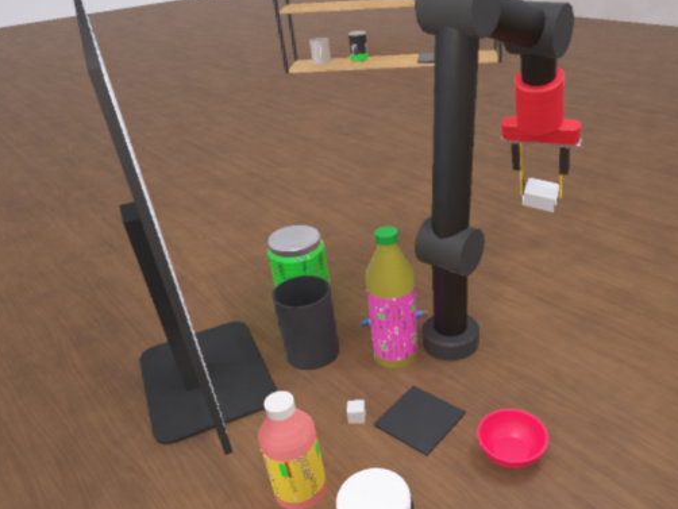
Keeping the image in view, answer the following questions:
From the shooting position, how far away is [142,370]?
88.5cm

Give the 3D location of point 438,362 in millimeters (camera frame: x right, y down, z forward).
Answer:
(147, 161, 829)

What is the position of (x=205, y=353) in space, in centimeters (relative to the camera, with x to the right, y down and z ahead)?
(-20.4, 15.5, 90.3)

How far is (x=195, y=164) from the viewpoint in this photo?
1.656m

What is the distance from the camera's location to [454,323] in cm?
81.0

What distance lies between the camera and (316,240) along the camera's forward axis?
2.963 ft

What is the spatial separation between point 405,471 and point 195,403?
1.041ft

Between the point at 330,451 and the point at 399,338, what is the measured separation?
18.6 cm

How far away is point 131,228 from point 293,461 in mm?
330

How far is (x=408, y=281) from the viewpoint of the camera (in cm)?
76.6

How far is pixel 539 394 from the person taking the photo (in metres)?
0.745

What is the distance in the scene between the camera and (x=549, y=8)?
2.403ft

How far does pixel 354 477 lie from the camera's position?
0.499 meters

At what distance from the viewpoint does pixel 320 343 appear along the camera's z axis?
83.2 cm

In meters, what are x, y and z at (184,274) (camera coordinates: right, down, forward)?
(-0.294, 0.042, 1.138)

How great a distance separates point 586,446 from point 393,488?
31.5 centimetres
